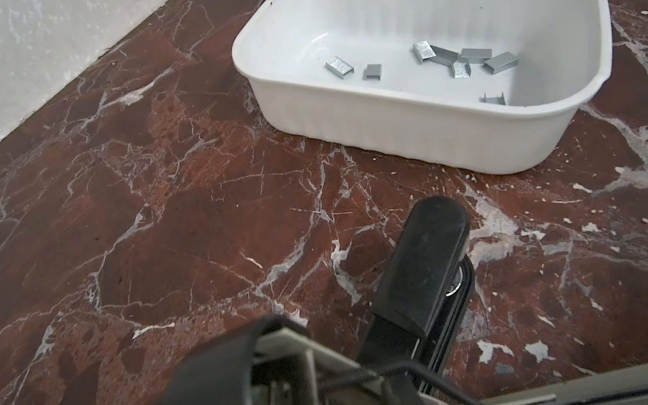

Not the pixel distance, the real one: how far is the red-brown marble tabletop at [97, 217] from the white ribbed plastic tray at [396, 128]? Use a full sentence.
The real-world distance between the red-brown marble tabletop at [97, 217] and the white ribbed plastic tray at [396, 128] is approximately 23.7 centimeters.

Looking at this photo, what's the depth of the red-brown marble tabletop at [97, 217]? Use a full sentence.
The red-brown marble tabletop at [97, 217] sits 29.3 centimeters from the camera.

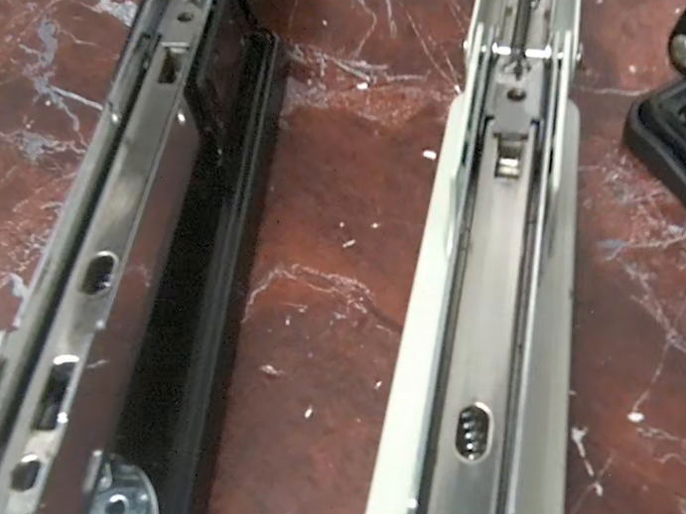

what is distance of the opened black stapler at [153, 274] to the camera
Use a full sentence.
The opened black stapler at [153, 274] has a depth from the camera of 13.5 centimeters.

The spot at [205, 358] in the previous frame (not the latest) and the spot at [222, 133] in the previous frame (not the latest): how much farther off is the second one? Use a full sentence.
The distance from the camera to the spot at [222, 133] in the previous frame (not the latest) minus the distance to the spot at [205, 358] in the previous frame (not the latest) comes out to 26.1 centimeters.

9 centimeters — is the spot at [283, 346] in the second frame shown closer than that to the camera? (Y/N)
N.

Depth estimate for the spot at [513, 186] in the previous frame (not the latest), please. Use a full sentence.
Looking through the camera, the spot at [513, 186] in the previous frame (not the latest) is about 26.8 centimeters away.

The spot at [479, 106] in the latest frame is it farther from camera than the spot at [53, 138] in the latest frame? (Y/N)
N.

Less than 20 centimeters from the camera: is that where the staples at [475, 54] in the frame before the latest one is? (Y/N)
N.

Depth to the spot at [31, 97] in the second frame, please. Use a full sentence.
The camera is separated from the spot at [31, 97] in the second frame by 21.2 centimeters.

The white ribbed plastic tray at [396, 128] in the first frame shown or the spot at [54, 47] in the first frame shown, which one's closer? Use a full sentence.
Between the spot at [54, 47] in the first frame shown and the white ribbed plastic tray at [396, 128] in the first frame shown, the one closer to the camera is the white ribbed plastic tray at [396, 128] in the first frame shown.

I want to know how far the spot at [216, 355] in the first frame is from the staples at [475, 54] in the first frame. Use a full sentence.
The staples at [475, 54] in the first frame lies at a distance from the spot at [216, 355] in the first frame of about 33.7 centimeters.

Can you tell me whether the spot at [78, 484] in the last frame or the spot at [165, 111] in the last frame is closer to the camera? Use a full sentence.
Between the spot at [165, 111] in the last frame and the spot at [78, 484] in the last frame, the nearer to the camera turns out to be the spot at [78, 484] in the last frame.

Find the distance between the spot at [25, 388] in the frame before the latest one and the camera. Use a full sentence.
The spot at [25, 388] in the frame before the latest one sits 22.6 centimeters from the camera.

